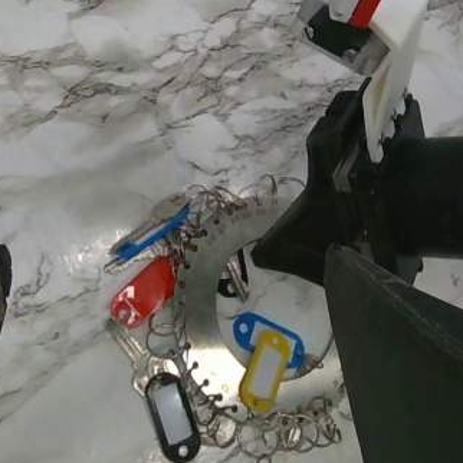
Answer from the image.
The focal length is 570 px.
<question>Distance from the jaw tips to the yellow-tagged key seen at (260, 383) along the approach axis?</question>
<answer>4.3 cm</answer>
<question>In this image, how far are the gripper's fingertips from the blue tag seen at (248, 325)?</question>
<answer>20.4 cm</answer>
<question>How far ahead of the fingertips, along the gripper's axis, is the red key seen at (151, 286)?</question>
<answer>8.3 cm</answer>
<question>Is the red key seen at (151, 286) left or right of the robot hand?</question>
<answer>left</answer>
<question>so is the yellow-tagged key seen at (260, 383) left of the tool tip or what</question>
<answer>no</answer>
